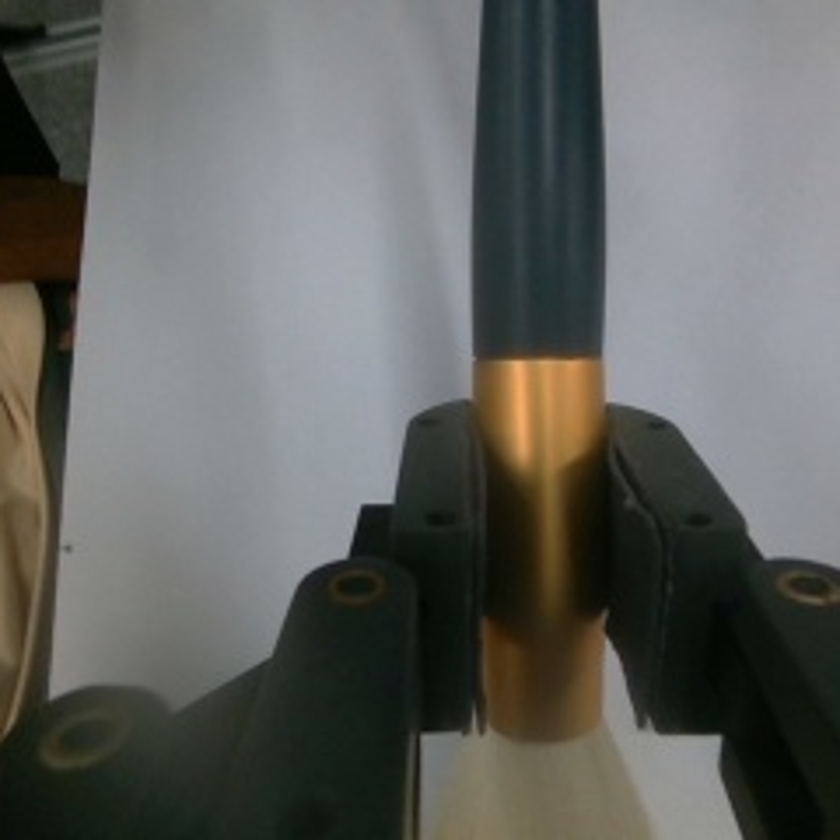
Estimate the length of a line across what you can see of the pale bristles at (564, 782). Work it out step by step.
True size ~ 3.5 cm
Opposite edges: (446, 782), (631, 782)
Apparent size = 631 - 446 = 185 px
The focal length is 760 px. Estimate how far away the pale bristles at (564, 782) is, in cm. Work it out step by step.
Depth = focal length * true size / apparent size = 760 * 3.5 / 185 = 14.4 cm
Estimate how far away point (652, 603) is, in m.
0.073
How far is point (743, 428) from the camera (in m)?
0.175
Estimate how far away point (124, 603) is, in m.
0.174
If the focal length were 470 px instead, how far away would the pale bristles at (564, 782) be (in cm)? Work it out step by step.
Depth = focal length * true size / apparent size = 470 * 3.5 / 185 = 8.9 cm
